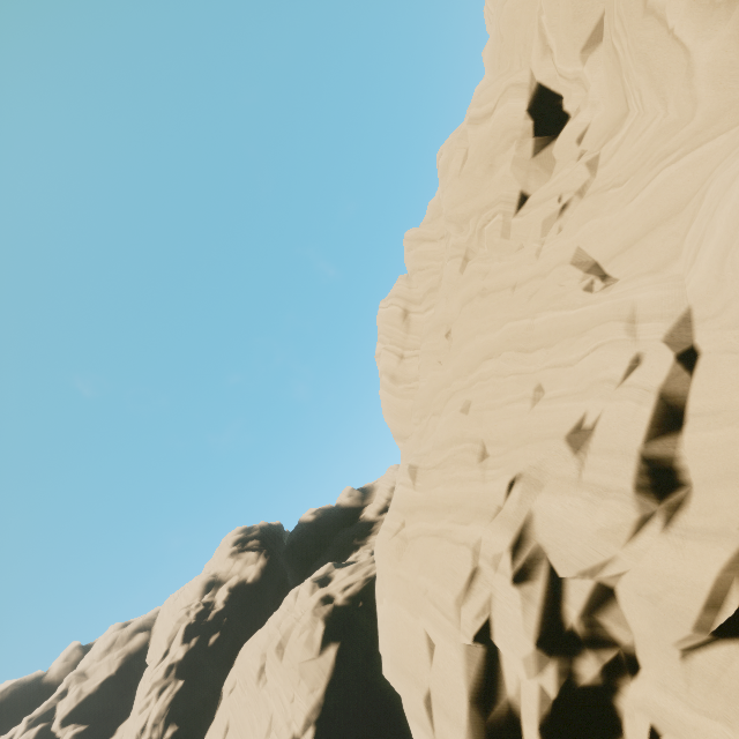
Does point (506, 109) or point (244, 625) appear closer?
point (506, 109)

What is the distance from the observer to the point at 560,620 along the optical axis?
8672 millimetres

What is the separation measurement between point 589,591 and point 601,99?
1627 cm

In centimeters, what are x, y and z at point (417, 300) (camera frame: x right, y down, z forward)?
(328, -471, 2533)

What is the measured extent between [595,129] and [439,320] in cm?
1002

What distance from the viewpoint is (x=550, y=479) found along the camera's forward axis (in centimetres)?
933

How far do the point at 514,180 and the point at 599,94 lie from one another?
3.80 meters

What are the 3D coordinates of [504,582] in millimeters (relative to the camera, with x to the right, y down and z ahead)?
(3296, 5221, 9055)

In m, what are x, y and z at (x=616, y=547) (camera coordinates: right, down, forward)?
(5.35, 3.87, 8.02)

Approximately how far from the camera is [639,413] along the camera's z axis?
8.70 metres

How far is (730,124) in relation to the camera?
31.4 ft

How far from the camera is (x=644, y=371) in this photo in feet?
29.2

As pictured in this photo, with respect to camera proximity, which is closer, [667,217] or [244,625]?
[667,217]

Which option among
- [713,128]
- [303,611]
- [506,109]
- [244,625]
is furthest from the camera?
[244,625]

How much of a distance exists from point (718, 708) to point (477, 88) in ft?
80.3

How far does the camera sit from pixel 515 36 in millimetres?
15508

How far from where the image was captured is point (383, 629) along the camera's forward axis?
12.8m

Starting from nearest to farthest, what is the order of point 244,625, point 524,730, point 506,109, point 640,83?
point 524,730 → point 640,83 → point 506,109 → point 244,625

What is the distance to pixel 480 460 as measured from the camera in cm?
1154

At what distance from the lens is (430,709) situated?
1020 cm

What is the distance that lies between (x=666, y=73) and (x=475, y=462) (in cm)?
1264

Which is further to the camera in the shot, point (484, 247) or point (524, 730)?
point (484, 247)

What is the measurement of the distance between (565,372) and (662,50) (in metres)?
9.45
